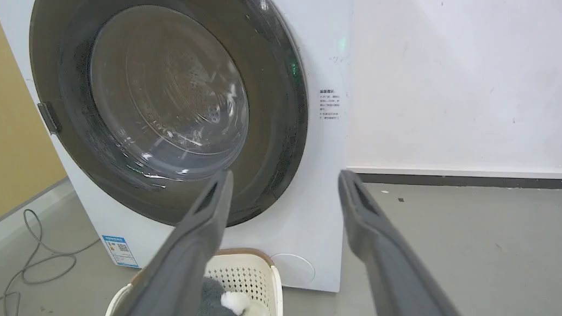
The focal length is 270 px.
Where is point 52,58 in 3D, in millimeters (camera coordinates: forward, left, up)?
(435, 386, 168)

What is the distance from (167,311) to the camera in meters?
0.06

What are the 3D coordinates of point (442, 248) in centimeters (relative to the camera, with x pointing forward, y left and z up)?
(73.9, -45.3, -25.7)

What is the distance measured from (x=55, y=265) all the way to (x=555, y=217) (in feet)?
5.13

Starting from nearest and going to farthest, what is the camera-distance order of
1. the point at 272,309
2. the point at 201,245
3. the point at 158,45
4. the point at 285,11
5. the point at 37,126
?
1. the point at 201,245
2. the point at 285,11
3. the point at 158,45
4. the point at 272,309
5. the point at 37,126

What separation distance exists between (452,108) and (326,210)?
2.127ft

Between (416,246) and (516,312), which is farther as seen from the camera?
(416,246)

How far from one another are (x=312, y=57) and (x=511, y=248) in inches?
30.99

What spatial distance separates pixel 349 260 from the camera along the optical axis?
2.376 feet

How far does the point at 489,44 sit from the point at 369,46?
344 mm

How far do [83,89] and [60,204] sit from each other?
89.6 cm

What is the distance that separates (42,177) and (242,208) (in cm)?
102.9

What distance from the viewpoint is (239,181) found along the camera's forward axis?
48.0 cm

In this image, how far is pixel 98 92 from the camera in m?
0.50

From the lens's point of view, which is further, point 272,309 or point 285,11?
point 272,309

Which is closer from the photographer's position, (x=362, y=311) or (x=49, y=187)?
(x=362, y=311)

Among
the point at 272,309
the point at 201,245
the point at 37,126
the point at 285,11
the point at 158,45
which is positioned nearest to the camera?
the point at 201,245

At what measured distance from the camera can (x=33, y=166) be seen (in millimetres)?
991

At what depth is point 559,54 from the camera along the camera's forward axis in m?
0.75

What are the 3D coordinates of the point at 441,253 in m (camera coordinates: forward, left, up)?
(0.722, -0.440, -0.265)

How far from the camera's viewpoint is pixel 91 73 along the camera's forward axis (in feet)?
1.55

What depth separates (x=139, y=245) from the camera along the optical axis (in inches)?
25.98

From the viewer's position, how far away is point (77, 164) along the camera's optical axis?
1.716 feet
